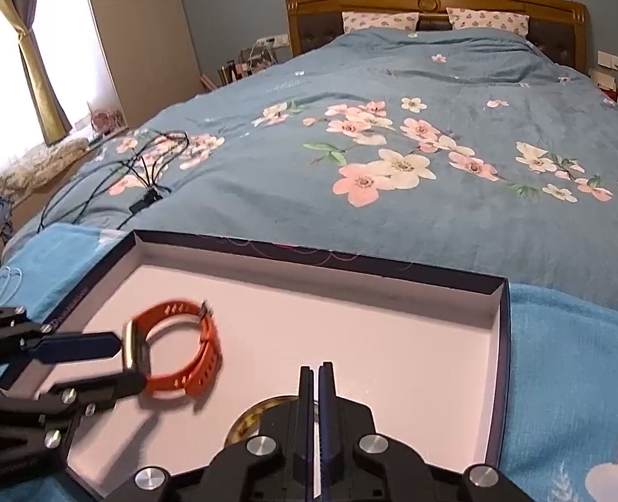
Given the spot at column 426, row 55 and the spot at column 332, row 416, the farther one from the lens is the spot at column 426, row 55.
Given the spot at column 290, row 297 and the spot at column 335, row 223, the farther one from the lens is the spot at column 335, row 223.
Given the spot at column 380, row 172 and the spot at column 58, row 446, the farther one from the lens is the spot at column 380, row 172.
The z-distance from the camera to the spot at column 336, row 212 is 43 cm.
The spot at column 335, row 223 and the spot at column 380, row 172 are 11 cm apart.
